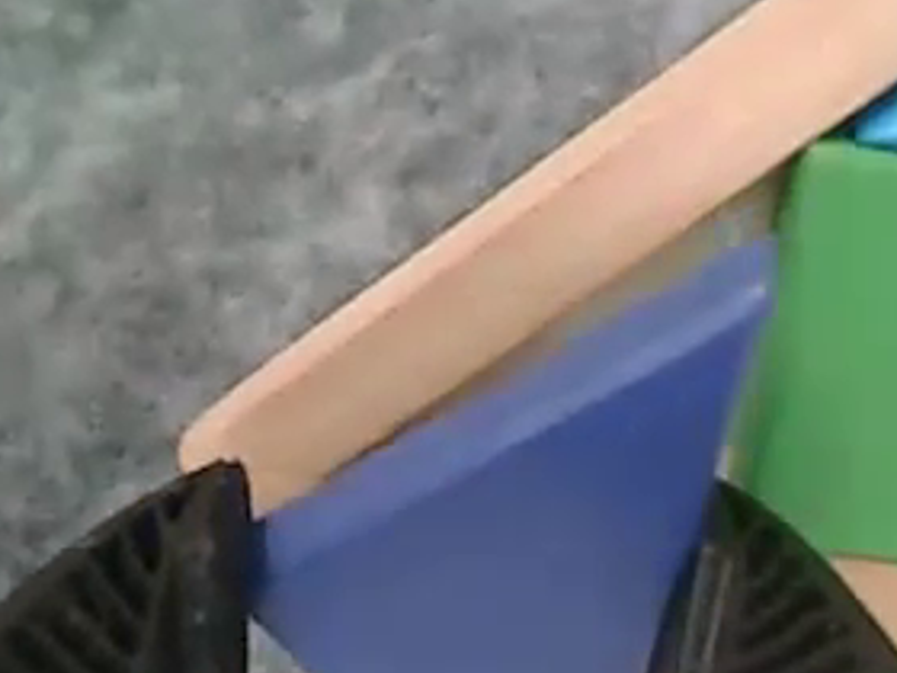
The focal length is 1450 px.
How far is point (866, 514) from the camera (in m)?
0.129
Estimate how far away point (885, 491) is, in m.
0.128
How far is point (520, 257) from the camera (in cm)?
12.7
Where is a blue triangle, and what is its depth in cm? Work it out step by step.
Position in the image: (475, 578)
Edge pixels: (345, 471), (674, 579)
Size in pixels = sqrt((674 - 345)**2 + (579 - 471)**2) = 346 px
Actual size ~ 2.8 cm
Depth = focal length * actual size / size in pixels = 1450 * 2.8 / 346 = 11.7 cm
